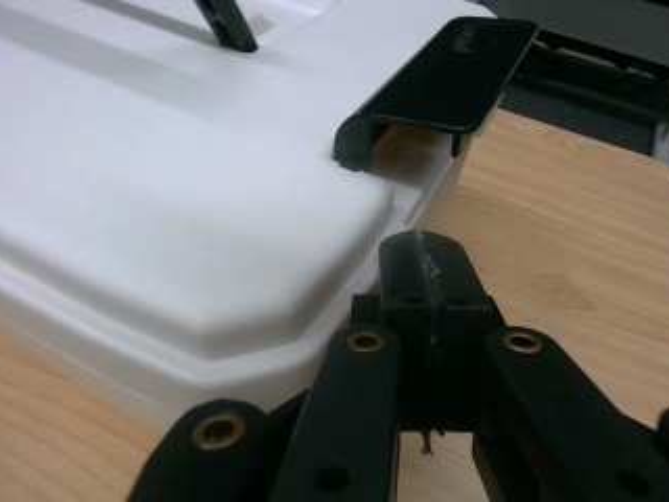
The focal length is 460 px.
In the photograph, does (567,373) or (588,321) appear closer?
(567,373)

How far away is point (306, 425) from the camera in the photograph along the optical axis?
0.057 metres

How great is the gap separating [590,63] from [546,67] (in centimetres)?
21.4

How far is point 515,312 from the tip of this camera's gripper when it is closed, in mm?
169

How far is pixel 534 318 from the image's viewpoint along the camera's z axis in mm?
251

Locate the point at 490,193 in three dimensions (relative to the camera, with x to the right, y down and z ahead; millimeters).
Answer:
(113, -42, 320)

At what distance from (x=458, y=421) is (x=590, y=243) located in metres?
0.263

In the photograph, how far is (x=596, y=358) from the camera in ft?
0.776

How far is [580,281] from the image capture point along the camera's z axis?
0.271 m

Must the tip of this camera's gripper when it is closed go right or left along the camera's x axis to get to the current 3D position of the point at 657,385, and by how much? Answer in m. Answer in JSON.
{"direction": "right", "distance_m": 0.154}

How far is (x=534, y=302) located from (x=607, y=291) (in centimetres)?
5.1

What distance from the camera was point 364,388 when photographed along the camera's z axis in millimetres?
63

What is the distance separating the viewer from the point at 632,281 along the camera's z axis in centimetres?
27.4

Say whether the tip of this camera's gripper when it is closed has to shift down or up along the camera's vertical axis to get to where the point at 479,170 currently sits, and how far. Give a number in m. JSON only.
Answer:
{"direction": "up", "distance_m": 0.069}

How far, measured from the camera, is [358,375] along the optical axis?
2.58 inches

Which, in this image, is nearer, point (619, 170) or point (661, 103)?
point (619, 170)

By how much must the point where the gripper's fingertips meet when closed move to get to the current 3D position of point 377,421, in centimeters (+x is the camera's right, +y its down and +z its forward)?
(-1.3, 1.3, -5.5)

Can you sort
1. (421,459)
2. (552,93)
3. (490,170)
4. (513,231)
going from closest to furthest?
(421,459)
(513,231)
(490,170)
(552,93)

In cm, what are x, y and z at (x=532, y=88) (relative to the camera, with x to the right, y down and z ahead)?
(71.8, -58.9, 159.2)

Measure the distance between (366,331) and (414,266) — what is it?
2.2 centimetres

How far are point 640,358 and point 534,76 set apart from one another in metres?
1.695

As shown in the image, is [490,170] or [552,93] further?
[552,93]

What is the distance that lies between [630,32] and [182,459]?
1.691 metres

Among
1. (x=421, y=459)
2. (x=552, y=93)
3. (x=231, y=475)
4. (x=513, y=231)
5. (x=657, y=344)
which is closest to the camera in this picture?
(x=231, y=475)

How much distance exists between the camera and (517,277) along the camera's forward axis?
0.272 meters

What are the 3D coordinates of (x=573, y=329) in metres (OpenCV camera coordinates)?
(0.137, 0.045, 0.248)

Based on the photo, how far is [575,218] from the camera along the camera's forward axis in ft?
1.011
